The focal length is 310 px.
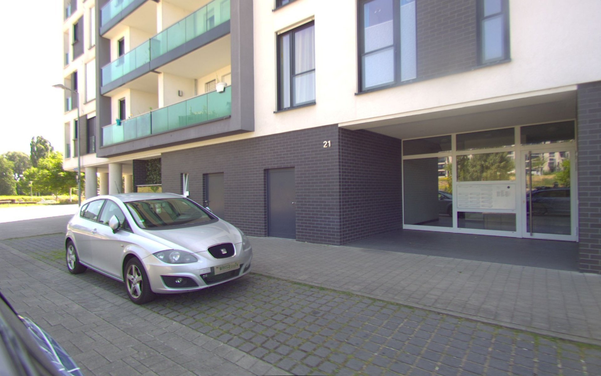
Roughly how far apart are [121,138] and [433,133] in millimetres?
12760

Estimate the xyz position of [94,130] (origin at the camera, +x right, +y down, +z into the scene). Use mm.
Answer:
(-11490, -3121, 17771)

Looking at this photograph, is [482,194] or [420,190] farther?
[420,190]

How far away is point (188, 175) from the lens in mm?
12241

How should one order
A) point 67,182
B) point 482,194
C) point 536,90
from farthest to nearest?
point 67,182 → point 482,194 → point 536,90

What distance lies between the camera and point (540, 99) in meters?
5.77

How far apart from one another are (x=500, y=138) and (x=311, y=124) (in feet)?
27.2

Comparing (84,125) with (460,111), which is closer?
(460,111)

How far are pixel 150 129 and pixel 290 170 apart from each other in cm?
692

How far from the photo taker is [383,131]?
30.3 feet

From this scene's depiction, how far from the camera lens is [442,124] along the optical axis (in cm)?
844

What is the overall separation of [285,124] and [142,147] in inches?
278

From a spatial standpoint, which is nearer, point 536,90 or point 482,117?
point 536,90

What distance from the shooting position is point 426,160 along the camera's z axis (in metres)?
12.5

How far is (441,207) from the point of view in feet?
45.4

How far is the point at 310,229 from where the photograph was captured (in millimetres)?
8248

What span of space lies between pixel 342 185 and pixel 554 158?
1245cm

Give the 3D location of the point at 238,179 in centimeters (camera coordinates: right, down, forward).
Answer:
(-184, -25, 1001)

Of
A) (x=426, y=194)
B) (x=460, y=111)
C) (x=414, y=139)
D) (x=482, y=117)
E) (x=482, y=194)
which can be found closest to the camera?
(x=460, y=111)

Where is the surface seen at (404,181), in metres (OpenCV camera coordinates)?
(3.68, -0.17, 10.52)

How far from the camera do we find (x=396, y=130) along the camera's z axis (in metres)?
9.14

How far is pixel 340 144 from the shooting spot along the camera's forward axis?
7.80 meters

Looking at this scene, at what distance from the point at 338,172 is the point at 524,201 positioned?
5.12 m
